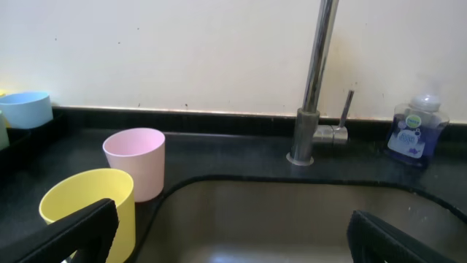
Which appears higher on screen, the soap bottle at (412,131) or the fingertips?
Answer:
the soap bottle at (412,131)
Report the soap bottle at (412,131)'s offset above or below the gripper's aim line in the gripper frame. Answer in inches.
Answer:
down by 4.7
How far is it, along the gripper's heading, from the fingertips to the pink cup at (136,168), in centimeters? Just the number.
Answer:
16.4
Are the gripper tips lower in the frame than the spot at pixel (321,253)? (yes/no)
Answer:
no
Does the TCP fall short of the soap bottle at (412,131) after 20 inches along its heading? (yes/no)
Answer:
no
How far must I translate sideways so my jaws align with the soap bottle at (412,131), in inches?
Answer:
right by 12.2
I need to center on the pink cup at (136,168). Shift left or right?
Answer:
left
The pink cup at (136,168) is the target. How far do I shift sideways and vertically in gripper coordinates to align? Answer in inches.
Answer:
left by 4.8 and down by 4.1
